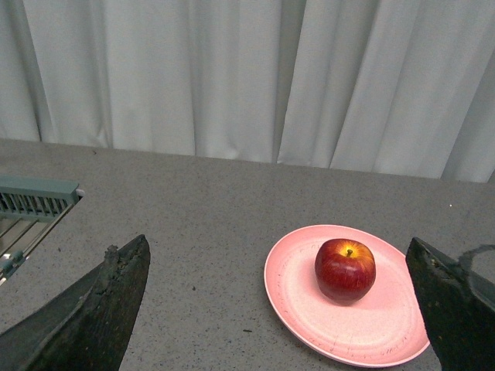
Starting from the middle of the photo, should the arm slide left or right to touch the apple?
Right.
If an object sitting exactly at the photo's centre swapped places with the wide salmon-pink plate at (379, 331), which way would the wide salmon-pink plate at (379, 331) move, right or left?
Left.
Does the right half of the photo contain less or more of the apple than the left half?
More.
